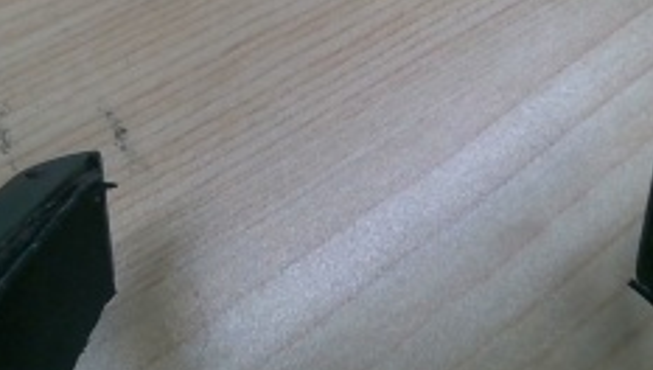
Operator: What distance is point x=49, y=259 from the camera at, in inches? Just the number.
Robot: 2.9
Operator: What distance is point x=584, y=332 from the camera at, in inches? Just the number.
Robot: 4.2
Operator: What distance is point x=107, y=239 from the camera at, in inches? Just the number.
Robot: 3.5
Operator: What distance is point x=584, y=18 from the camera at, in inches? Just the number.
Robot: 5.0
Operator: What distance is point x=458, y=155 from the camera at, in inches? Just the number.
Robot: 4.6
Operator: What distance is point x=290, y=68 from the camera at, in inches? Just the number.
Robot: 4.9
